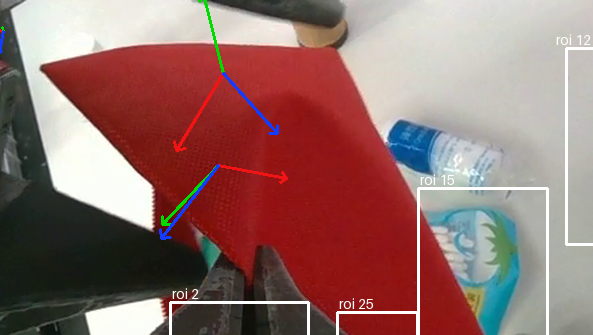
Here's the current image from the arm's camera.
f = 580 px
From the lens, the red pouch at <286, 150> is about 6.2 in away.
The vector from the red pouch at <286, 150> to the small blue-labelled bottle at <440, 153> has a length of 10.3 in.
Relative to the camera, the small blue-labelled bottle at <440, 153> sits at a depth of 15.7 in.
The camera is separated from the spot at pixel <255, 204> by 5.4 in.
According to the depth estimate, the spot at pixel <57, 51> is 24.1 in from the camera.
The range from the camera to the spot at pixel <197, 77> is 6.5 in.
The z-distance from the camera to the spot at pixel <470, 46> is 18.6 in.
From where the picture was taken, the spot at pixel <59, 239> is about 6.7 in away.
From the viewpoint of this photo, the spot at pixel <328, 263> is 6.0 in away.
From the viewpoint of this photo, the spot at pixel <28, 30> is 25.4 in away.
